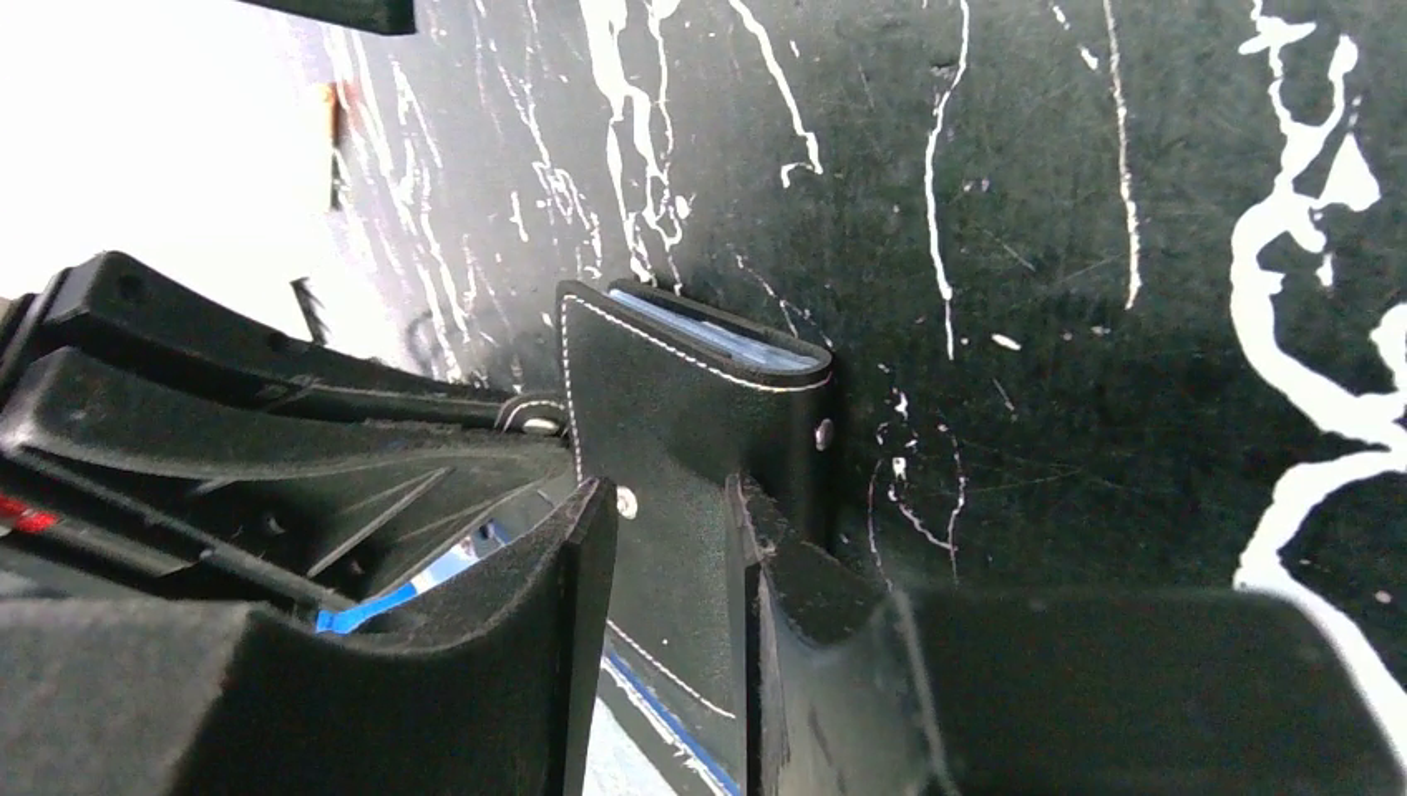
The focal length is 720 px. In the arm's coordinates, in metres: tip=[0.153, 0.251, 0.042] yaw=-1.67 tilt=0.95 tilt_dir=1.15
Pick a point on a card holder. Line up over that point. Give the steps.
Card holder: at (696, 388)
Spot straight below the gripper: (707, 470)
Offset right in the image ≈ -0.005 m
Offset up in the image ≈ 0.018 m
Image right, in the arm's axes = (cos(yaw), sin(yaw)) = (cos(-1.67), sin(-1.67)) = (-0.099, -0.995)
Image up, in the arm's axes = (-sin(yaw), cos(yaw)) = (0.995, -0.099)
Move = offset right · image right + offset up · image up = -0.005 · (-0.099, -0.995) + 0.018 · (0.995, -0.099) = (0.018, 0.003) m
Goal = tip + move = (0.153, 0.251) + (0.018, 0.003) = (0.171, 0.254) m
Distance to move = √(0.018² + 0.003²) = 0.018 m
Lined up before moving (within 0.02 m)? 0.018 < 0.02, so yes
